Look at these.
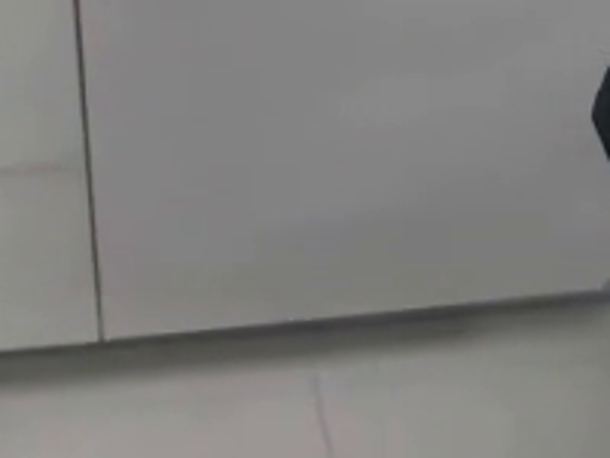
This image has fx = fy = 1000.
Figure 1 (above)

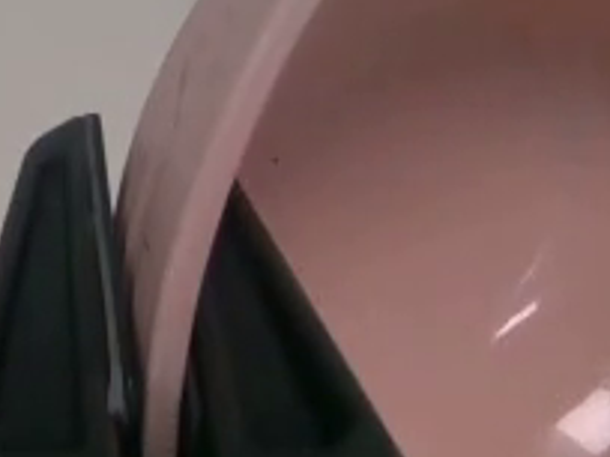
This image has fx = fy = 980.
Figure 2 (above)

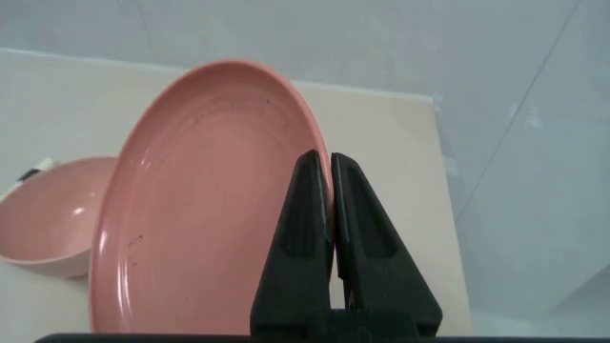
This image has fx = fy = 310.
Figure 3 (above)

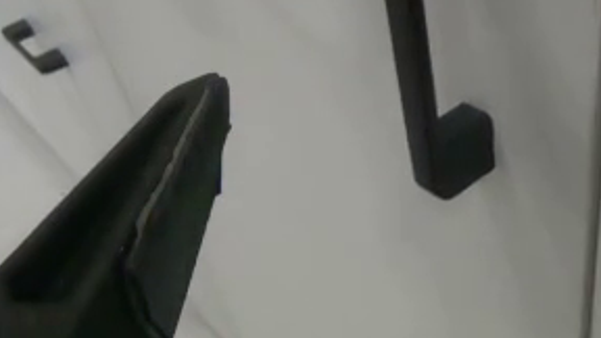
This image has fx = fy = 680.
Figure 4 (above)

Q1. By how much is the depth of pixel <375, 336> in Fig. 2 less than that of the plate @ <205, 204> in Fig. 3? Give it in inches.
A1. 1.3 inches

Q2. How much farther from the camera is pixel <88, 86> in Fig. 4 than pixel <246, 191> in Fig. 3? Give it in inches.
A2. 18.7 inches

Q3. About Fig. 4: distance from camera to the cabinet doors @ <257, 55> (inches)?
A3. 11.9 inches

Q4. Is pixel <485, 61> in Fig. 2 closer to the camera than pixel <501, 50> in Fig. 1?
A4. yes

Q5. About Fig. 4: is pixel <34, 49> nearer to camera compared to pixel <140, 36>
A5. no

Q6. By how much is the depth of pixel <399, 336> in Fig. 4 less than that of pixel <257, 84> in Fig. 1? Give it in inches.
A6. 8.1 inches

